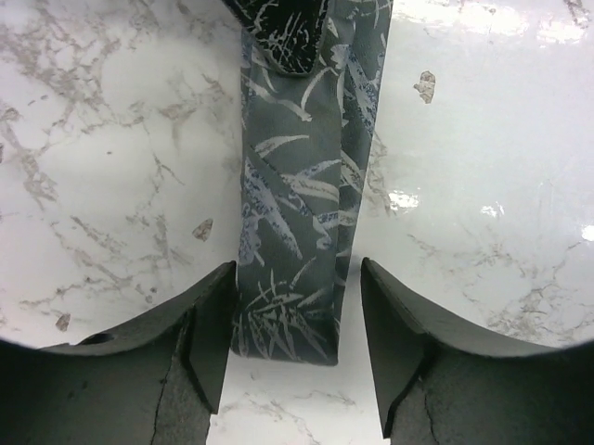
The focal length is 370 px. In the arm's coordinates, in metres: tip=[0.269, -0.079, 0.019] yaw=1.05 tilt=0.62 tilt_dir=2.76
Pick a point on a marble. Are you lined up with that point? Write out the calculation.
Marble: pixel (121, 152)
Spot straight below the gripper: (298, 269)
Offset right in the image: about -0.071 m
Offset up in the image: about 0.048 m
Image right, in the arm's axes = (cos(yaw), sin(yaw)) = (cos(1.05), sin(1.05)) = (0.498, 0.867)
Image up, in the arm's axes = (-sin(yaw), cos(yaw)) = (-0.867, 0.498)
Move = offset right * image right + offset up * image up = -0.071 * (0.498, 0.867) + 0.048 * (-0.867, 0.498) = (-0.077, -0.038) m
Target = tip + move = (0.269, -0.079) + (-0.077, -0.038) = (0.192, -0.117) m
Length of the move = sqrt((-0.077)^2 + (-0.038)^2) = 0.086 m
Lined up (within 0.02 m)? 0.086 >= 0.02, so no
